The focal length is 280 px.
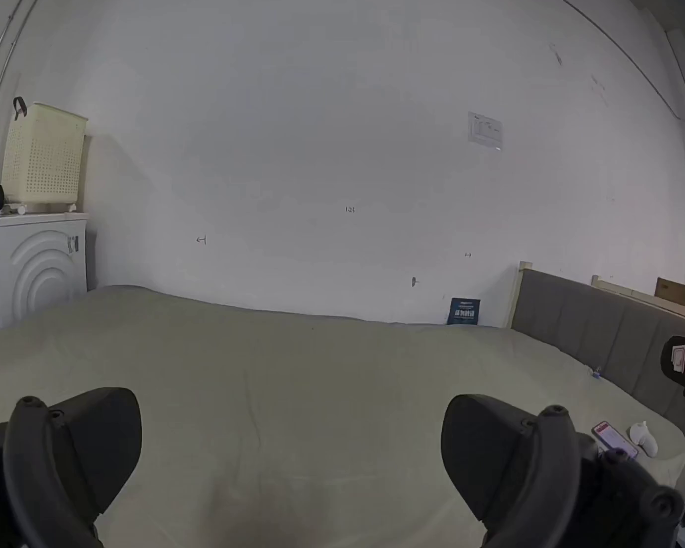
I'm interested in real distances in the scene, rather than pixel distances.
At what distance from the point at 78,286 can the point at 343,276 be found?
1.25m

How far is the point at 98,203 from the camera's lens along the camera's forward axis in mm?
1011

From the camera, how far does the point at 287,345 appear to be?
0.84 meters

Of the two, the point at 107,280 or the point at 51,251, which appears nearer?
the point at 51,251

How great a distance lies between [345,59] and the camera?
3.474 ft

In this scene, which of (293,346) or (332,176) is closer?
(293,346)

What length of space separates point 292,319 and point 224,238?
1.527 feet

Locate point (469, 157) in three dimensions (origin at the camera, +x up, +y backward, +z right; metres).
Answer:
(0.555, -1.225, 0.640)

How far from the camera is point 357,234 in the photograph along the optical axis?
121.5 centimetres

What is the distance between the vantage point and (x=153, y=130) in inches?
39.09

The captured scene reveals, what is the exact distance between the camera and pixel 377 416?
1.810 ft

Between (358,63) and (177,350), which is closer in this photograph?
(177,350)

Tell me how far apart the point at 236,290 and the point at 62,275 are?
813mm

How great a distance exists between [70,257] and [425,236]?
63.87 inches

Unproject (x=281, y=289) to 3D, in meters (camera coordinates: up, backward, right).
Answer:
(-0.068, -1.208, -0.267)

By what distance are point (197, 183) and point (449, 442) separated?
127.9cm

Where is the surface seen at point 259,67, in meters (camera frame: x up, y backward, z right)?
(0.944, -1.011, -0.341)

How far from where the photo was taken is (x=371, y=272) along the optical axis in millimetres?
1252

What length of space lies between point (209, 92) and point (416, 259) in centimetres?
122.5

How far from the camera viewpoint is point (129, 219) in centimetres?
105.5

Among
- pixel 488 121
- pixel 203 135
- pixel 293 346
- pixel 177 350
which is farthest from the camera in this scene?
pixel 488 121

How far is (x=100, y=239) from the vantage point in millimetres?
1047

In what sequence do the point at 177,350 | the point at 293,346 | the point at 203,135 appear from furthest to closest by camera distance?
the point at 203,135 → the point at 293,346 → the point at 177,350
